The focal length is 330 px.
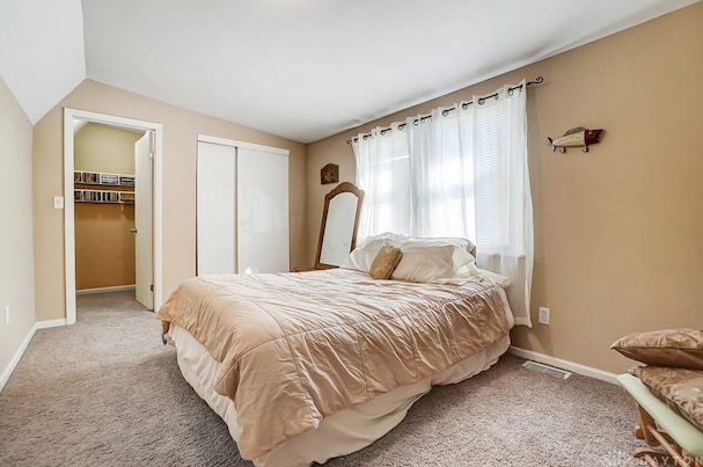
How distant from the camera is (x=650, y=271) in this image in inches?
78.2

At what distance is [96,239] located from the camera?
5.12 metres

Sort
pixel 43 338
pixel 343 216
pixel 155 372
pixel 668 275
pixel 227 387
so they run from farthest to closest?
pixel 343 216, pixel 43 338, pixel 155 372, pixel 668 275, pixel 227 387

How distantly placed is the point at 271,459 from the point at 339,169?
3.63m

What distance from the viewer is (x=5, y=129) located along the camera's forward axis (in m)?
2.25

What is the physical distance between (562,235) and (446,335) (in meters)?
1.24

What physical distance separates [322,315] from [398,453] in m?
0.69

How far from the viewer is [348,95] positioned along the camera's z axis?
130 inches

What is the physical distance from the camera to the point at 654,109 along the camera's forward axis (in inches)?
77.4

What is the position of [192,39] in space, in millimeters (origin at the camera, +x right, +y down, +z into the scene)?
(-1239, -1515, 2584)

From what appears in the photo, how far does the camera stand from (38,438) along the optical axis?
5.09ft

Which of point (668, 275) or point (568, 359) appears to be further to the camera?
point (568, 359)

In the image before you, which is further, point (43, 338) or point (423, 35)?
point (43, 338)

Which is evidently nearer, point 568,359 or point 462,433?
point 462,433

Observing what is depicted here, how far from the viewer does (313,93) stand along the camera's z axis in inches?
131

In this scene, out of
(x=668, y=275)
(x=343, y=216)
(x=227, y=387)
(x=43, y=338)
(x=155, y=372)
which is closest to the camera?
(x=227, y=387)

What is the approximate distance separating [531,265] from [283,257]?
336 cm

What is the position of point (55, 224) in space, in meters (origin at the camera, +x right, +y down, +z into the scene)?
(-2.93, -0.09, 3.29)

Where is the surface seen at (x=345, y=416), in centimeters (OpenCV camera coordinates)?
(-2, 80, 143)

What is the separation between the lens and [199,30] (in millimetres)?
2463

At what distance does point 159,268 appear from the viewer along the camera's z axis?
3781 millimetres

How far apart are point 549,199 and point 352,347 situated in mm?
1924

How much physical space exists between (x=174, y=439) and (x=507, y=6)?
2.97 m
